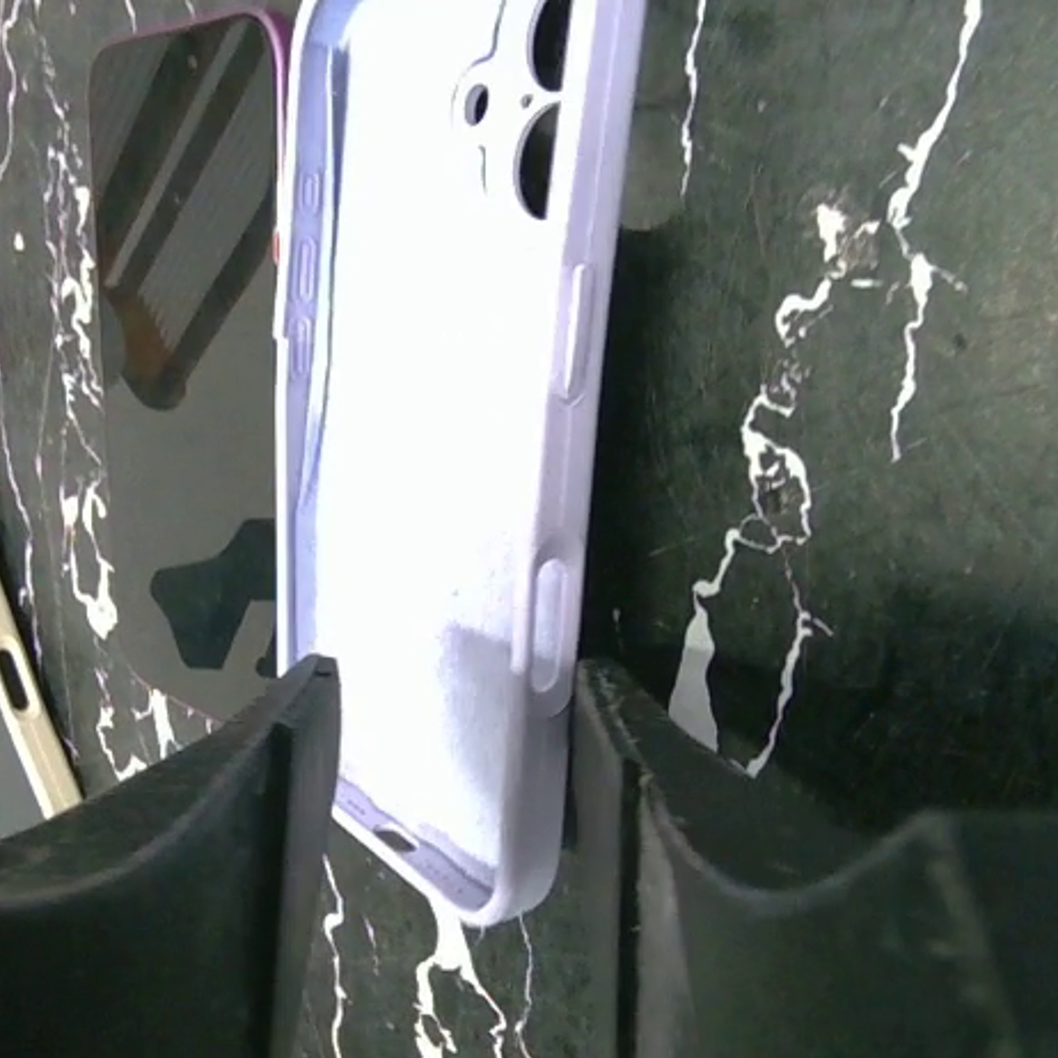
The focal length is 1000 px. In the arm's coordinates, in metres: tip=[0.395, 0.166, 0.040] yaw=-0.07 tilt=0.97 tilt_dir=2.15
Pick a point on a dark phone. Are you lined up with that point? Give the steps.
Dark phone: at (184, 81)
Going straight down, the gripper lands at: (526, 655)
Gap right in the picture: about -0.087 m
Gap up in the picture: about 0.105 m
Picture right, in the arm's axes = (cos(yaw), sin(yaw)) = (cos(-0.07), sin(-0.07)) = (0.998, -0.070)
Picture up, in the arm's axes = (-sin(yaw), cos(yaw)) = (0.070, 0.998)
Move = gap right * picture right + gap up * picture up = -0.087 * (0.998, -0.070) + 0.105 * (0.070, 0.998) = (-0.079, 0.111) m
New position = tip + move = (0.395, 0.166) + (-0.079, 0.111) = (0.316, 0.277) m
Length of the move = sqrt((-0.079)^2 + 0.111^2) = 0.136 m
Lined up (within 0.02 m)? 0.136 >= 0.02, so no
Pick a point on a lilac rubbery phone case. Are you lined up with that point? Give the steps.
Lilac rubbery phone case: at (459, 101)
Going straight down, the gripper lands at: (526, 655)
Gap right in the picture: about -0.012 m
Gap up in the picture: about 0.087 m
Picture right, in the arm's axes = (cos(yaw), sin(yaw)) = (cos(-0.07), sin(-0.07)) = (0.998, -0.070)
Picture up, in the arm's axes = (-sin(yaw), cos(yaw)) = (0.070, 0.998)
Move = gap right * picture right + gap up * picture up = -0.012 * (0.998, -0.070) + 0.087 * (0.070, 0.998) = (-0.006, 0.088) m
New position = tip + move = (0.395, 0.166) + (-0.006, 0.088) = (0.389, 0.254) m
Length of the move = sqrt((-0.006)^2 + 0.088^2) = 0.088 m
Lined up (within 0.02 m)? 0.088 >= 0.02, so no
